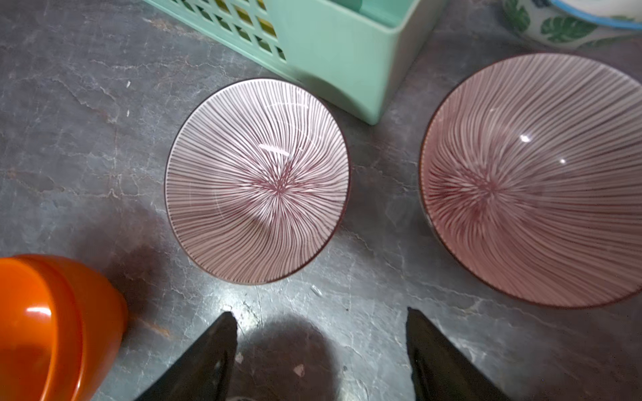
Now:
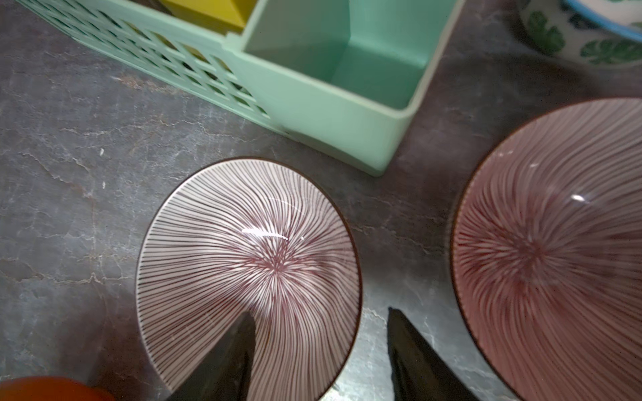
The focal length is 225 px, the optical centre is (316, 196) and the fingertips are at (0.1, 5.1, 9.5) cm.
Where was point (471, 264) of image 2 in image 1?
[439, 191]
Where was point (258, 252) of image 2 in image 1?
[264, 176]
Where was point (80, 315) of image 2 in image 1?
[96, 224]
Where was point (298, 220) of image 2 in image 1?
[302, 147]
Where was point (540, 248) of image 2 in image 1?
[495, 186]
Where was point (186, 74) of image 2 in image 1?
[216, 15]
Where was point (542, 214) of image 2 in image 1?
[499, 159]
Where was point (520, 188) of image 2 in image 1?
[484, 135]
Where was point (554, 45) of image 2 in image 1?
[523, 24]
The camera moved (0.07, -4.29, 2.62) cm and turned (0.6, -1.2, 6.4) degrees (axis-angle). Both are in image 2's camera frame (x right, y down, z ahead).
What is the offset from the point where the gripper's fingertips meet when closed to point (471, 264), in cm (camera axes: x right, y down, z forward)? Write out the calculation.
In image 1: (439, 191)
Lens distortion: small
Without the rotation = (439, 191) rotated by (-0.6, 1.2, -6.4) degrees = (444, 179)
Disparity in y = 179 - 264 = -85 px
Pixels from centre = 179 - 196 = -17 px
Depth = (focal length * move down - pixels from centre * move ahead) / disparity = (225 * (-4.29) - (-17) * 2.62) / (-85) = (-965.25 - (-44.54)) / (-85) = -920.71 / (-85) = 10.8 cm
Right of the camera ≈ 7.5 cm
Down from the camera ≈ 3.0 cm
From the fingertips = (right, down, depth) - fingertips = (7.5, 3.0, 10.8) - (0.1, 5.1, 9.5) = (7.4, -2.1, 1.3) cm
Between the fingers? no
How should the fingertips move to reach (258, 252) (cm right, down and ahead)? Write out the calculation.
In image 1: (264, 176)
Lens distortion: small, but non-square pixels can throw off triangulation
Estimated depth ≈ 14.7 cm
Right of the camera ≈ -3.8 cm
Down from the camera ≈ 3.4 cm
From the fingertips = (right, down, depth) - fingertips = (-3.8, 3.4, 14.7) - (0.1, 5.1, 9.5) = (-3.9, -1.7, 5.2) cm
Between the fingers? no
